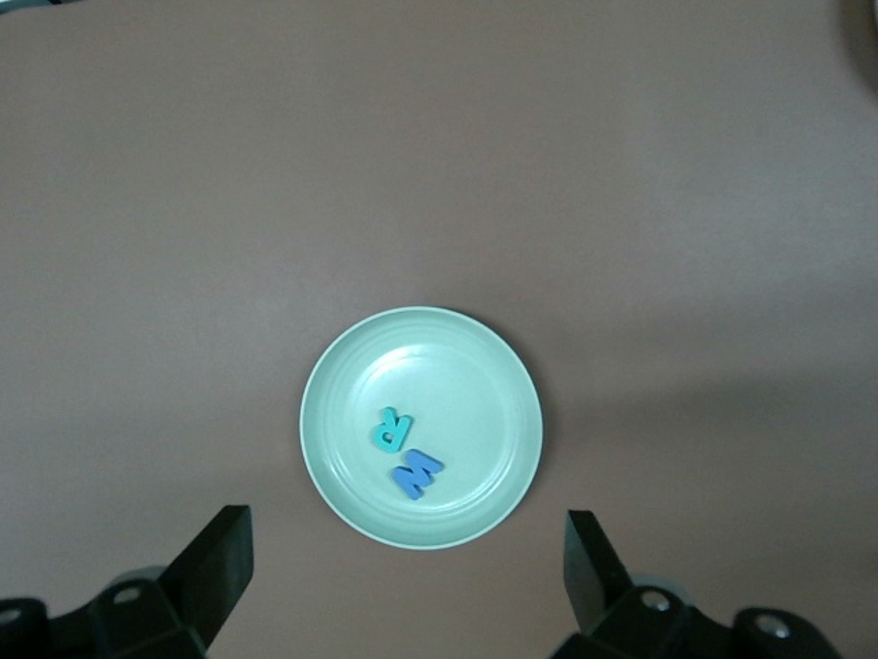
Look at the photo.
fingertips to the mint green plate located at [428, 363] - 28.8 centimetres.
